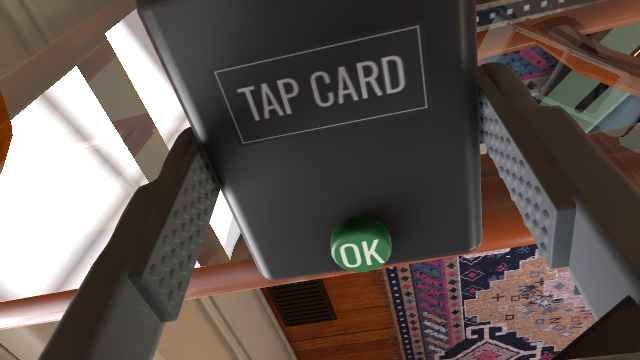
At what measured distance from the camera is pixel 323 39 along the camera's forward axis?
0.322 feet

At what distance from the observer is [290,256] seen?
140mm

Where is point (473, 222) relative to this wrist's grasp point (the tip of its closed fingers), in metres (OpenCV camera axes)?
(0.040, 0.032, -0.003)

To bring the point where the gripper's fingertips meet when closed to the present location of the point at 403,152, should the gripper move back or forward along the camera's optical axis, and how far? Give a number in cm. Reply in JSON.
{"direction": "back", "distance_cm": 1.8}

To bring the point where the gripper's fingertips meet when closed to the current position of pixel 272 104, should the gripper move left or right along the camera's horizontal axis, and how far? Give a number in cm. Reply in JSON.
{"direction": "left", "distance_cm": 1.7}

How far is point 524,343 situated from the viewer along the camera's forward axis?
142.6cm

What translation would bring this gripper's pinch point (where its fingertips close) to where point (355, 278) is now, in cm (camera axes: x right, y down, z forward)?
(9.6, 30.3, 113.0)

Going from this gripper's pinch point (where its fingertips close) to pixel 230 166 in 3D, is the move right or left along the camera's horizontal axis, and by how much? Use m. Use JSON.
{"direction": "left", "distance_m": 0.030}

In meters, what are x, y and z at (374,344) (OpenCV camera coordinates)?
(0.181, 0.545, 1.456)

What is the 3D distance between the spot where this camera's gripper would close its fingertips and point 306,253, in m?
0.044

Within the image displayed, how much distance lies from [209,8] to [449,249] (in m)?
0.096

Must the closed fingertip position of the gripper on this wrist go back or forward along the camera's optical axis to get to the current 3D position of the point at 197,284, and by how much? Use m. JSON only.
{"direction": "forward", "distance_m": 0.068}

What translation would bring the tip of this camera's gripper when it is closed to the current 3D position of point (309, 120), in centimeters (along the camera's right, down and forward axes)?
(-0.8, 0.4, -2.3)

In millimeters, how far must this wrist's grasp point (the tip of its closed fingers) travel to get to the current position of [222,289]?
111

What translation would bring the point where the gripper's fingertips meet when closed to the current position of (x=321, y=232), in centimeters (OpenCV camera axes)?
(-0.5, 3.5, 0.0)

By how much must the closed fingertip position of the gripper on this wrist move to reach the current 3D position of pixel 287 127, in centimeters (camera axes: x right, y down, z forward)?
(-1.4, 0.6, -2.2)

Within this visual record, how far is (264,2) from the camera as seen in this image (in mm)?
94

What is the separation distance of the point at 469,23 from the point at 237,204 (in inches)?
3.04

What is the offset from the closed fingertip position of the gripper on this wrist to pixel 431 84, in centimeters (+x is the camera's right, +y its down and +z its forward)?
(2.1, -0.3, -2.9)

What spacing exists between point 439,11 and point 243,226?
81 millimetres
